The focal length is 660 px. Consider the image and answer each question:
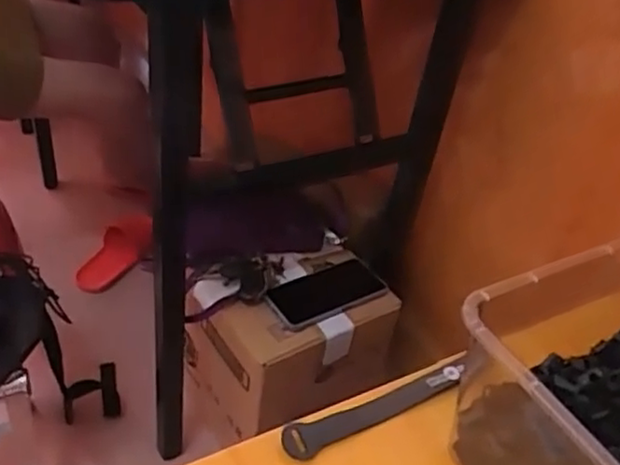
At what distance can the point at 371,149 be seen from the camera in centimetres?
81.3

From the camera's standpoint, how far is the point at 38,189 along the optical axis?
1.533 m

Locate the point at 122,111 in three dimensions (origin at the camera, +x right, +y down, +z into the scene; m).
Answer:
(-0.323, -0.209, 1.125)

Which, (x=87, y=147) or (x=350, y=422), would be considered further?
(x=87, y=147)

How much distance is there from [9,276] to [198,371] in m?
0.332

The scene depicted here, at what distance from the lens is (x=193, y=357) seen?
1038 millimetres

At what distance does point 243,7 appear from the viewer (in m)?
0.830

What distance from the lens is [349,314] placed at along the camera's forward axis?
0.900m

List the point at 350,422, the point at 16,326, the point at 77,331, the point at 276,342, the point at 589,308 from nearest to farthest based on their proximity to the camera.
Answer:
the point at 350,422 < the point at 589,308 < the point at 16,326 < the point at 276,342 < the point at 77,331

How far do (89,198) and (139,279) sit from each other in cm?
36.9

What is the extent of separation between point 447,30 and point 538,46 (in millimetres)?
420

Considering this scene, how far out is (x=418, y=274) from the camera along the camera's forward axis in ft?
3.051

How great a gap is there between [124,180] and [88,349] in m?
0.521

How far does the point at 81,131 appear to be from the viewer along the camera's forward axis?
1414 millimetres

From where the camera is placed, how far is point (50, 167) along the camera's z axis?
149.4 centimetres

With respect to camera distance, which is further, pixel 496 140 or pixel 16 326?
pixel 496 140

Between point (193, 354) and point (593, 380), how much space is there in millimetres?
658

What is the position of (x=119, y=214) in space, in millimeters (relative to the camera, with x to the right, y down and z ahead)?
(-456, -44, 1564)

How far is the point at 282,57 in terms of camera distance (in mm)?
935

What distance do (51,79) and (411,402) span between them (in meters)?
0.803

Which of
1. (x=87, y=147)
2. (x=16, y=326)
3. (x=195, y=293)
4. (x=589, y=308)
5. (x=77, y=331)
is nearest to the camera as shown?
(x=589, y=308)

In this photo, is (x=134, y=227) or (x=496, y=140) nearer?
(x=496, y=140)

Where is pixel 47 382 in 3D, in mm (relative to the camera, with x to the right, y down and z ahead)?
(-408, 233, 1007)
